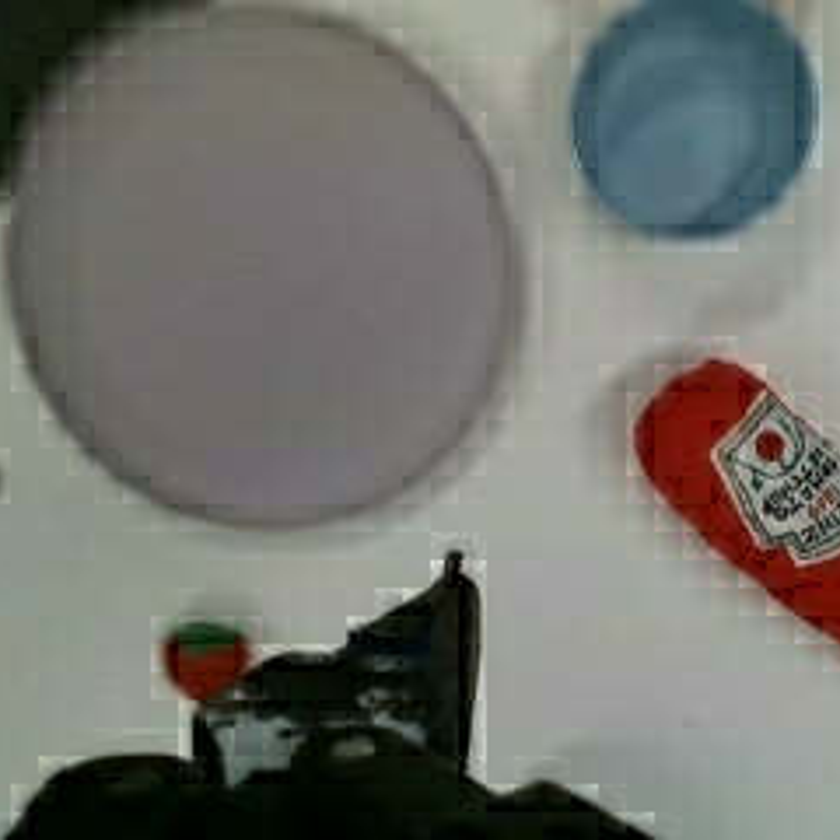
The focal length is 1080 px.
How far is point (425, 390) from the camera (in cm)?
47.6
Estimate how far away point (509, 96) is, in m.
0.482
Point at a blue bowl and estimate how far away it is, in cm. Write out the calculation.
Pixel: (694, 96)
Opposite edges: (572, 119), (817, 119)
Span in pixels = 817 - 572 = 245 px
Physical span ≈ 10.9 cm
Depth = focal length × physical span / span in pixels = 1080 × 10.9 / 245 = 48.0 cm
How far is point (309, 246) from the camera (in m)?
0.458
